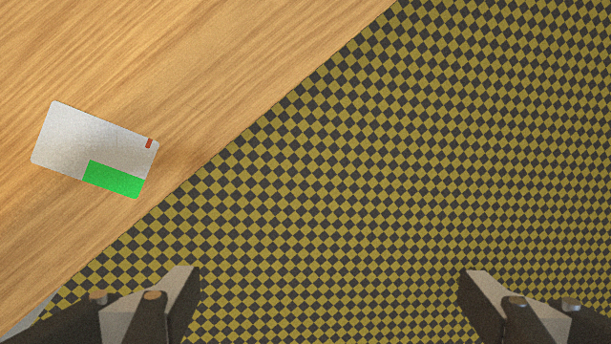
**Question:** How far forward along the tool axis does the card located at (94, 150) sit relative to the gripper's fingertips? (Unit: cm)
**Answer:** 19.7 centimetres

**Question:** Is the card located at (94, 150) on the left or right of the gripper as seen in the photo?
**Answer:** left

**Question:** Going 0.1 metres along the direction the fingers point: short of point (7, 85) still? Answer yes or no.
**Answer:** yes

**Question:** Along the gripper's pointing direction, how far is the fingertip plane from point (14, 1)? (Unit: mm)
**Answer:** 194 millimetres

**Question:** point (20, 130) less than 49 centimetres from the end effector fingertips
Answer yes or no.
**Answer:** yes

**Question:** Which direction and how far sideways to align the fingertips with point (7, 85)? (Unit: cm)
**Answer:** left: 23.6 centimetres

